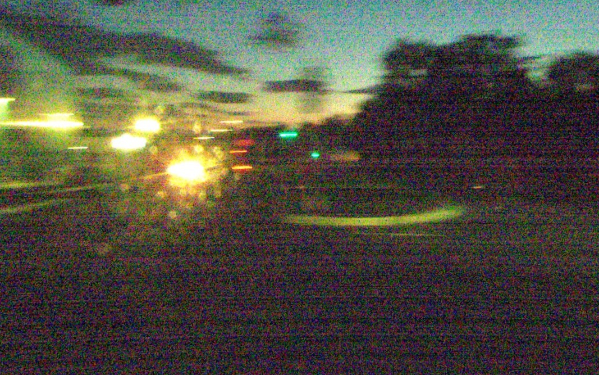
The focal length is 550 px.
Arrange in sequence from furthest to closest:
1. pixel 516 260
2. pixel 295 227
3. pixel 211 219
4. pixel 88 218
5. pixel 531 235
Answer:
pixel 88 218 > pixel 211 219 > pixel 295 227 > pixel 531 235 > pixel 516 260

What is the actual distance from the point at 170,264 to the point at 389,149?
6303cm

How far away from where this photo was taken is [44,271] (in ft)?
27.1

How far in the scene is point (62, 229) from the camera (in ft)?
43.2

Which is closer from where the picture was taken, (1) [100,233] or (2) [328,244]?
(2) [328,244]

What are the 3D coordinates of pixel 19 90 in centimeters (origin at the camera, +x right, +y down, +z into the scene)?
(-2334, -795, 5034)

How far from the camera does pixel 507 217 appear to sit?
1305 centimetres

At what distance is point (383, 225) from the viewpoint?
11.4 metres

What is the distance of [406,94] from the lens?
57832 millimetres

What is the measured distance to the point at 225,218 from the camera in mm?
13806

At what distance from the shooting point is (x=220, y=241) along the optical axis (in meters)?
10.2

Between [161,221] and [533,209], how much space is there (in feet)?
32.6

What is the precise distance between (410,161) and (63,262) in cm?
4577

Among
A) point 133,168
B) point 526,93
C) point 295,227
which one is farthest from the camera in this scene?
point 133,168

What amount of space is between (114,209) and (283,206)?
222 inches

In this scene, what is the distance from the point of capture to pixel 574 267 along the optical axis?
279 inches

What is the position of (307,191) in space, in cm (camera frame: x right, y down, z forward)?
(35, 16, 2045)

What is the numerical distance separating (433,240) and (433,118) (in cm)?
4318

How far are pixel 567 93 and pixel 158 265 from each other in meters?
61.1

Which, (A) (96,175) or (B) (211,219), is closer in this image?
(B) (211,219)

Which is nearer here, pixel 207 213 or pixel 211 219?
pixel 211 219

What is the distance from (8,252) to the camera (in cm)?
1007

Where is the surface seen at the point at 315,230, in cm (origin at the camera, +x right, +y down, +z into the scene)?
(35, 82, 1100)
